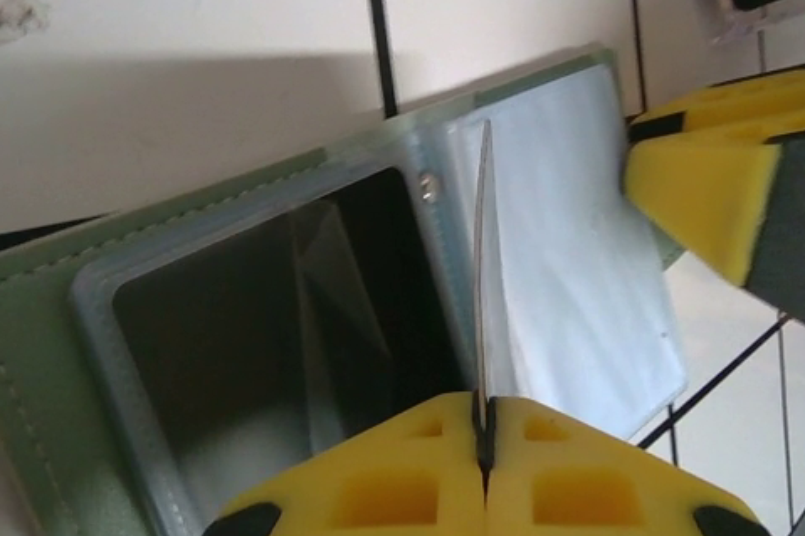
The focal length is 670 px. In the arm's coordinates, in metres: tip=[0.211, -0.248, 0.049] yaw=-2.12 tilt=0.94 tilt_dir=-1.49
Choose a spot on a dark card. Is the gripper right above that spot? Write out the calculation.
Dark card: at (263, 336)
Where the gripper would land: (327, 381)
Offset right in the image ≈ -0.012 m
Offset up in the image ≈ 0.010 m
Image right, in the arm's axes = (cos(yaw), sin(yaw)) = (cos(-2.12), sin(-2.12)) = (-0.522, -0.853)
Image up, in the arm's axes = (-sin(yaw), cos(yaw)) = (0.853, -0.522)
Move = offset right × image right + offset up × image up = -0.012 × (-0.522, -0.853) + 0.010 × (0.853, -0.522) = (0.015, 0.005) m
Target = tip + move = (0.211, -0.248) + (0.015, 0.005) = (0.226, -0.243) m
Distance to move = √(0.015² + 0.005²) = 0.016 m
Lined up (within 0.02 m)? 0.016 < 0.02, so yes
